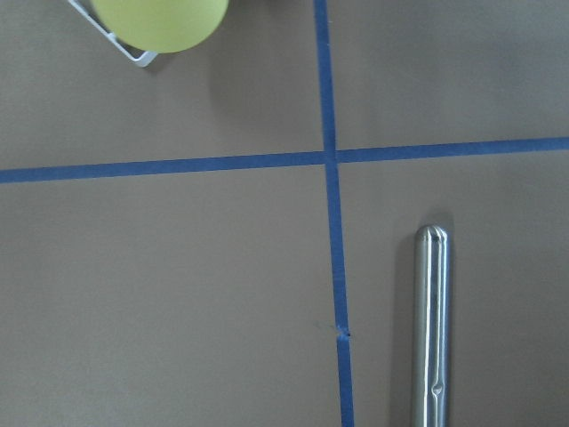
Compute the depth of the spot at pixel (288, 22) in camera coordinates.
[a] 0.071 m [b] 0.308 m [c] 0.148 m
[b] 0.308 m
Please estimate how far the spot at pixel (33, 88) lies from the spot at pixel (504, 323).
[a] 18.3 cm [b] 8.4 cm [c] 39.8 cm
[c] 39.8 cm
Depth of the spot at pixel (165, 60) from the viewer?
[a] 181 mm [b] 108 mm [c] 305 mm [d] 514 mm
[c] 305 mm
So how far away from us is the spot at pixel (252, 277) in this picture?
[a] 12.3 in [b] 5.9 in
[a] 12.3 in
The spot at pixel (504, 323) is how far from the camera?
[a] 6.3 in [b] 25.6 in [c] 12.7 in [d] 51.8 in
[c] 12.7 in
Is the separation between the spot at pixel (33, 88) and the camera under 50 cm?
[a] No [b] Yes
[b] Yes
